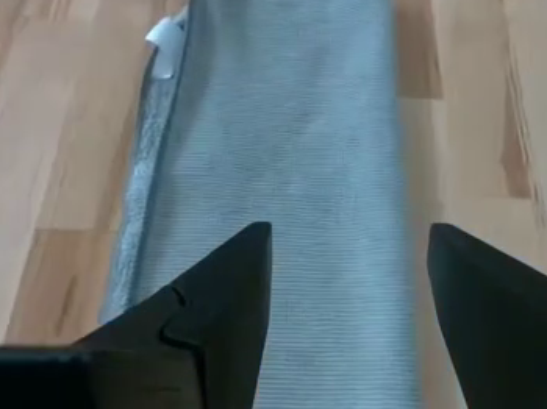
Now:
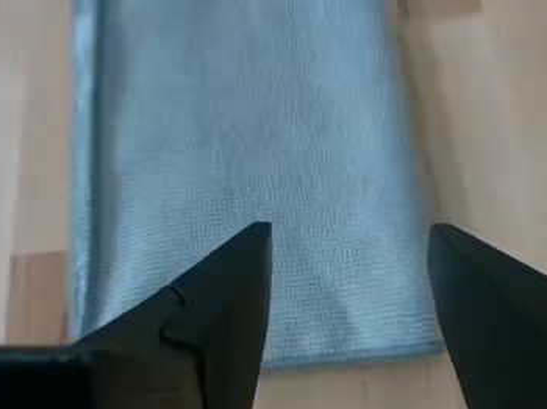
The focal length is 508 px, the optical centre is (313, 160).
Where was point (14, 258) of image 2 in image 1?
[38, 231]
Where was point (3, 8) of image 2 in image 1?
[65, 34]
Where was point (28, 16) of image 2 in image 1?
[84, 44]
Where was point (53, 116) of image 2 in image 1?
[91, 123]
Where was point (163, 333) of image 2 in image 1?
on the gripper
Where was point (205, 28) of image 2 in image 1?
[226, 77]
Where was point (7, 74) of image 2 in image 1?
[58, 85]
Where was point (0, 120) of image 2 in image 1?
[46, 120]
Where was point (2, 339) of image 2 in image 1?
[15, 294]
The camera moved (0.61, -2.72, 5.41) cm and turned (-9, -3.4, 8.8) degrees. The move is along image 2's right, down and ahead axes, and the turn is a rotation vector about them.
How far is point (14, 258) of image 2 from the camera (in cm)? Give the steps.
Match in image 1: (38, 231)
Lens distortion: small
With the camera's turn undone = (38, 231) rotated by (9, 3.4, -8.8) degrees = (87, 187)
Parallax in x = 87 - 14 = 73 px
Pixels from centre = 87 - 313 = -226 px
Depth = (focal length · move right - pixels from centre · move ahead) / parallax = (508 · 0.61 - (-226) · 5.41) / 73 = (309.88 - (-1222.66)) / 73 = 1532.54 / 73 = 21.0 cm
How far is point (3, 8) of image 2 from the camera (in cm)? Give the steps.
Match in image 1: (65, 34)
Lens distortion: small
With the camera's turn undone = (65, 34) rotated by (9, 3.4, -8.8) degrees = (68, -11)
Parallax in x = 68 - 3 = 65 px
Pixels from centre = 68 - 313 = -245 px
Depth = (focal length · move right - pixels from centre · move ahead) / parallax = (508 · 0.61 - (-245) · 5.41) / 65 = (309.88 - (-1325.45)) / 65 = 1635.33 / 65 = 25.2 cm
